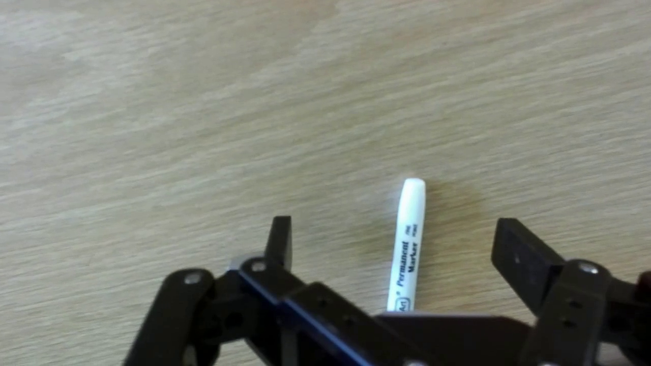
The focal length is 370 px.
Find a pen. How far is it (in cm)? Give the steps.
Location: (408, 244)
Endpoints: (394, 243), (420, 246)
Size in the image = √((420 − 394)² + (246 − 243)²) = 26 px
Real size ≈ 1.2 cm
Depth = focal length × real size ÷ size in the image = 370 × 1.2 ÷ 26 = 17.1 cm
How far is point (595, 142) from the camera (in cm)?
16.8
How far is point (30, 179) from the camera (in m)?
0.163
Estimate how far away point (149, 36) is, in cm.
14.5
